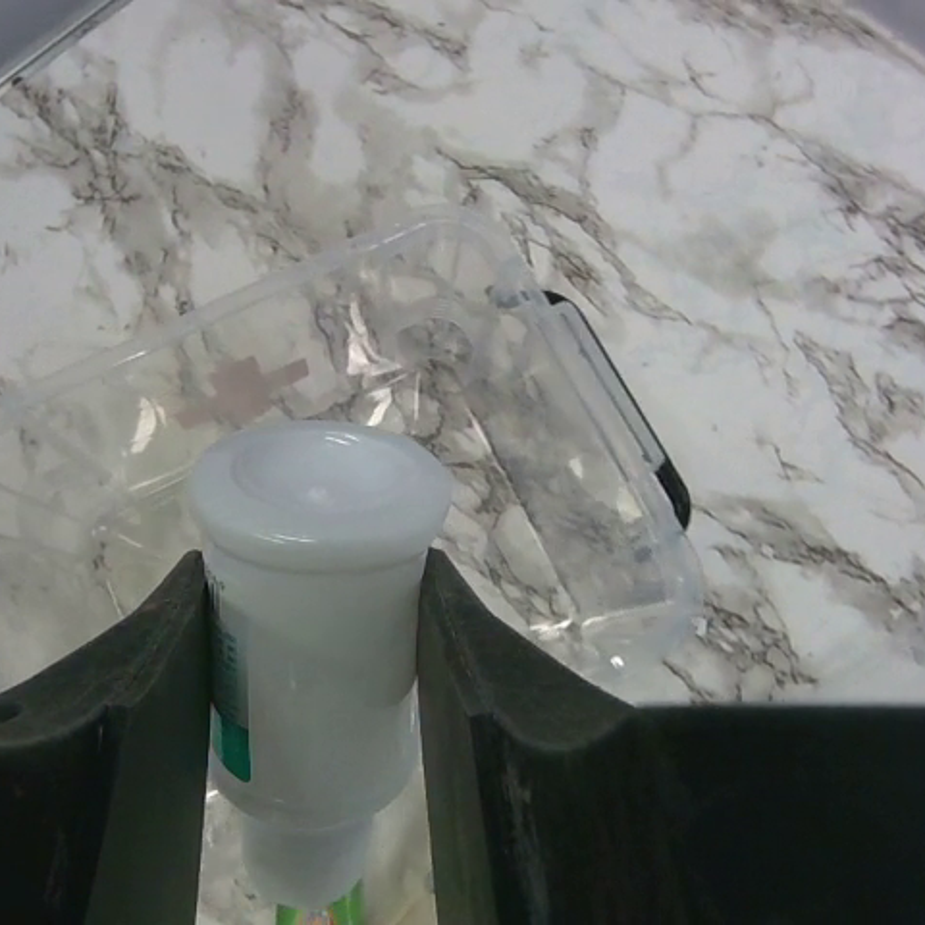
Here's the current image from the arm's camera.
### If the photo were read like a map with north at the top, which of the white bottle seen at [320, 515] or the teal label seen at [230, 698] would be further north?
the white bottle

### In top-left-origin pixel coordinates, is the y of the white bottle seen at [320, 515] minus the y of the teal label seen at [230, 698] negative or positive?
negative

